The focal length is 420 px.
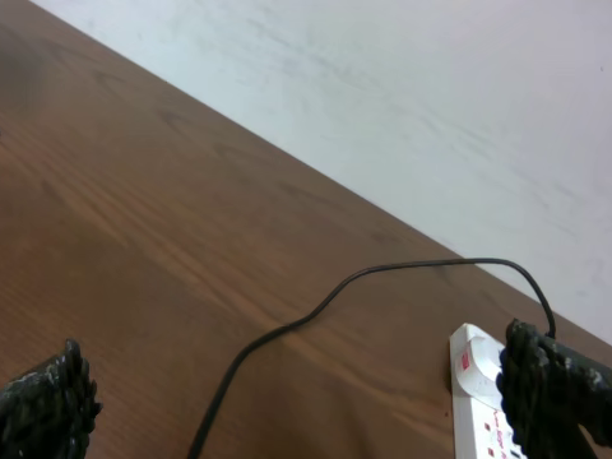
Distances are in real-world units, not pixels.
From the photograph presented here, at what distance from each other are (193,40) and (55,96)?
8.84 inches

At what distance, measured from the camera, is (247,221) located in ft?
1.46

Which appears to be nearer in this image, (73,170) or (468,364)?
(468,364)

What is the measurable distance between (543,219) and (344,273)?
316 mm

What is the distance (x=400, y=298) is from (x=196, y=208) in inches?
9.46

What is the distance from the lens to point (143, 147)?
1.531 ft

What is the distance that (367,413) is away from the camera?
12.44 inches

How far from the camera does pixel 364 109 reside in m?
0.58

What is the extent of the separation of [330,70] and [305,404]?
442 millimetres

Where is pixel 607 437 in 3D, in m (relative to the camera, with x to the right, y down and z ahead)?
(0.047, 0.032, 0.066)

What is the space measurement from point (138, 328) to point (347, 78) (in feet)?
1.43

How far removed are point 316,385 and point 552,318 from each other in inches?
17.31

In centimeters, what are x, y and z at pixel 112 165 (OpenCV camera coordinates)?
(-19.8, -6.6, 41.4)

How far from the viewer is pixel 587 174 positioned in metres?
0.54

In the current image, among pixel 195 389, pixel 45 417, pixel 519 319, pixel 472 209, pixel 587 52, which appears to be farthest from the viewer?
pixel 472 209

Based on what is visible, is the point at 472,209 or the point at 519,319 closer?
the point at 519,319

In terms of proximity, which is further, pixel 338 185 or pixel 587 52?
pixel 338 185

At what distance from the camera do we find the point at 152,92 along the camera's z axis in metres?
0.59

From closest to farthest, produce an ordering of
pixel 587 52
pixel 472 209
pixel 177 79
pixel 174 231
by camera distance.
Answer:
1. pixel 174 231
2. pixel 587 52
3. pixel 472 209
4. pixel 177 79

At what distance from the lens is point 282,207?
500mm

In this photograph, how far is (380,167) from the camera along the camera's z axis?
609mm

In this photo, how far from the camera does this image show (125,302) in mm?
293

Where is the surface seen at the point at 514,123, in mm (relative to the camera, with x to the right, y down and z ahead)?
(265, -136, 538)
